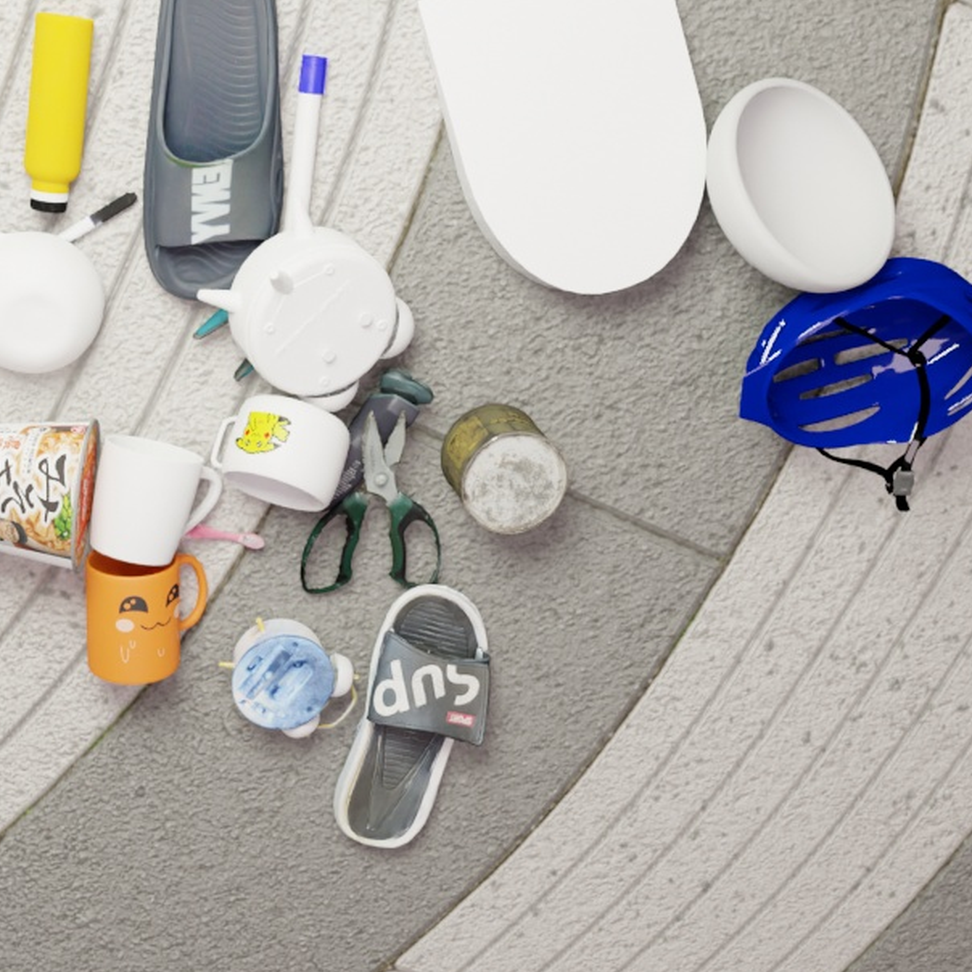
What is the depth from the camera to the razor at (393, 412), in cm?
122.3
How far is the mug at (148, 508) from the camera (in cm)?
120.1
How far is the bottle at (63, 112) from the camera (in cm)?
110.6
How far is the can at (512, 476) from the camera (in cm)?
123.1
